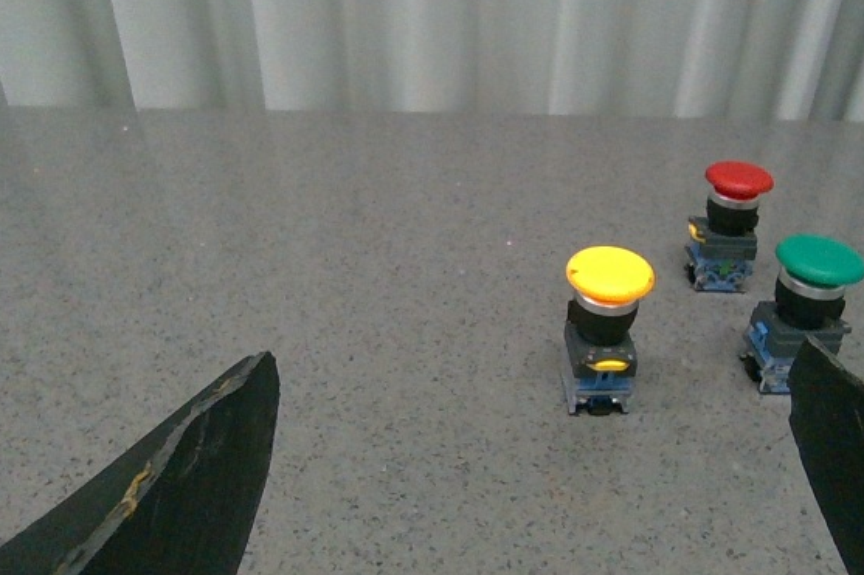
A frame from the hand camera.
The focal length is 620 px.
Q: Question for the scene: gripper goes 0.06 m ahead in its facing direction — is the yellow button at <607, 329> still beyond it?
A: yes
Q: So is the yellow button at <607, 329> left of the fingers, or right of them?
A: right
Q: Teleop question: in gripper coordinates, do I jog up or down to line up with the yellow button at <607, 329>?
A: down
